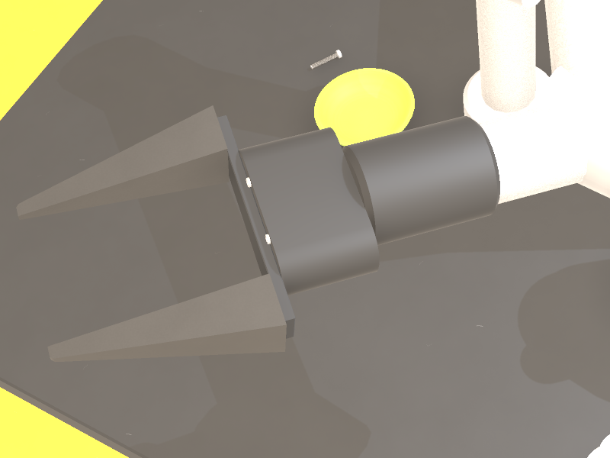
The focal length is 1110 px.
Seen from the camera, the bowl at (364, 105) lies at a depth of 99.8 centimeters.
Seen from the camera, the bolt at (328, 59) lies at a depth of 103.6 centimeters.
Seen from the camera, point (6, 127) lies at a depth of 106.4 centimeters.
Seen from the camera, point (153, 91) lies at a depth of 105.8 centimeters.
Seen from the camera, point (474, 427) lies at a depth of 81.7 centimeters.
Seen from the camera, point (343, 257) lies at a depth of 54.7 centimeters.
